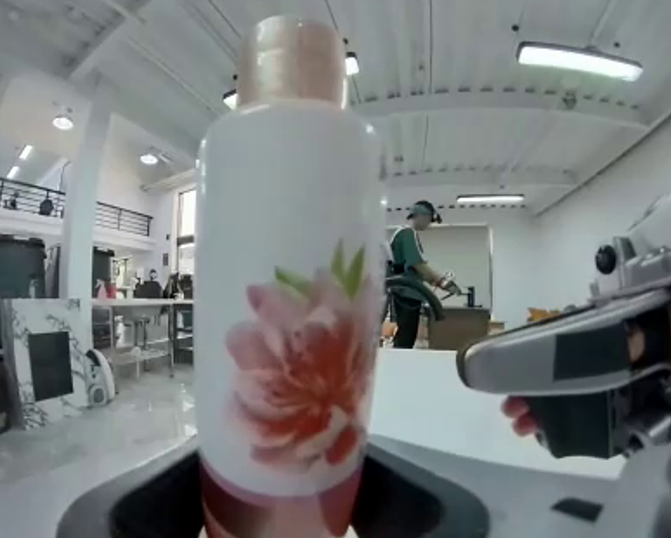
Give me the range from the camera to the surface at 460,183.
Around 448.9 cm.
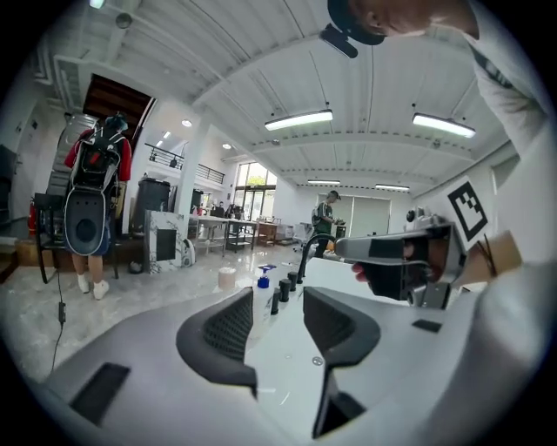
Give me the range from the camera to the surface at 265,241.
Around 456.6 cm.
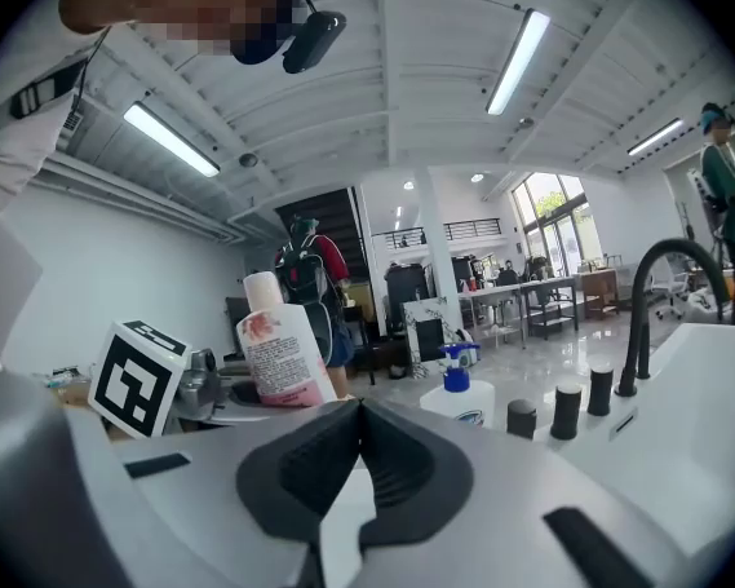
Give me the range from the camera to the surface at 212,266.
Around 308.0 cm.
